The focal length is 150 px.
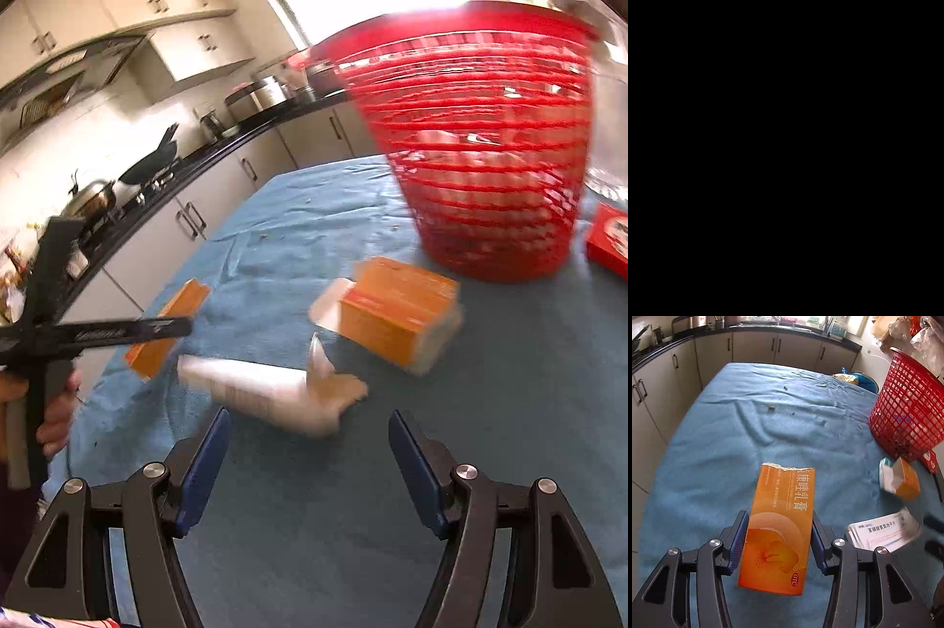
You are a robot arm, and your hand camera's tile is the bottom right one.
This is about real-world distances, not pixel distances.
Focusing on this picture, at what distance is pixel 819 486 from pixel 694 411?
0.756ft

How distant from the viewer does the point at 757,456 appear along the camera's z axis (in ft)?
0.586

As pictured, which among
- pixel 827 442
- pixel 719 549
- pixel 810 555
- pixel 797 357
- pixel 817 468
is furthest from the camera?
pixel 797 357

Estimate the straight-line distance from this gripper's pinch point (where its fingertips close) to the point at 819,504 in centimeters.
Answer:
5.7

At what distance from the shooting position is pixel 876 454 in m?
0.234

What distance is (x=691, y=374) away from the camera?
34.07 inches

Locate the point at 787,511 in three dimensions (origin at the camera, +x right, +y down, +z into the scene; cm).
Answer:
(-0.1, 2.8, 10.2)

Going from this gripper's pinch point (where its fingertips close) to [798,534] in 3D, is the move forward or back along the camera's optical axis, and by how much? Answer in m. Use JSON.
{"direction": "back", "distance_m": 0.036}

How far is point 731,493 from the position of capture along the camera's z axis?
14.9 centimetres

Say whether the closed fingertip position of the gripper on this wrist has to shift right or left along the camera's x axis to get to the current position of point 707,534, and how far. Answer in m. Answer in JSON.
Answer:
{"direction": "left", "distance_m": 0.070}

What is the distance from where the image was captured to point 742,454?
175mm

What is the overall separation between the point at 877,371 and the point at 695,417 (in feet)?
3.752

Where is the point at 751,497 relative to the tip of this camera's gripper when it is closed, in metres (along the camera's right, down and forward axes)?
(-0.029, -0.011, 0.022)

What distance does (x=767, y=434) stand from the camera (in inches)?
7.87

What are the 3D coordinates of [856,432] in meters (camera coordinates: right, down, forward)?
(0.128, -0.074, 0.250)

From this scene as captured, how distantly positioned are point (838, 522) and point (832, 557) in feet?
0.306

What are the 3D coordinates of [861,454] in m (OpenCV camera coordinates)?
(0.123, -0.030, 0.223)

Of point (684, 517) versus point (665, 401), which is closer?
point (684, 517)

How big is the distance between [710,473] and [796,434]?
129mm

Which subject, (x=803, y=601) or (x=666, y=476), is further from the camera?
(x=666, y=476)

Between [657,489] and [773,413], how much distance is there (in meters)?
0.204

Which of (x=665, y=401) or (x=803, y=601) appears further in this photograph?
(x=665, y=401)

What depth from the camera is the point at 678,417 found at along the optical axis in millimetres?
882

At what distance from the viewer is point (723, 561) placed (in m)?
0.063

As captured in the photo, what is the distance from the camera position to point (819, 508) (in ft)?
0.528

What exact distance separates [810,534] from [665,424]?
1.140 metres

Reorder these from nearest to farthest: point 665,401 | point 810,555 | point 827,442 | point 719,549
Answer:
point 719,549
point 810,555
point 827,442
point 665,401
